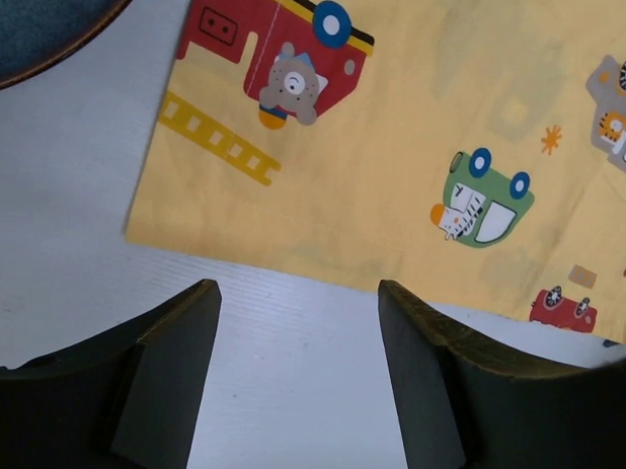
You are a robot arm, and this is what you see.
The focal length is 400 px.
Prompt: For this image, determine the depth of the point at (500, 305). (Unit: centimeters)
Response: 30.1cm.

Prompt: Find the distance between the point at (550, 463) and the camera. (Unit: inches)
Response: 1.9in.

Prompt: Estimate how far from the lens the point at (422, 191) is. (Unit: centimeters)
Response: 23.4cm.

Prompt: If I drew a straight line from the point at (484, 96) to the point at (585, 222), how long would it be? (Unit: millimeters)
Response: 155mm.

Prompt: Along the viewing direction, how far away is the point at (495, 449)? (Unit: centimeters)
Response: 6.1cm.

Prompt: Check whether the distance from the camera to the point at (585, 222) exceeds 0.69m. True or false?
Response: False.

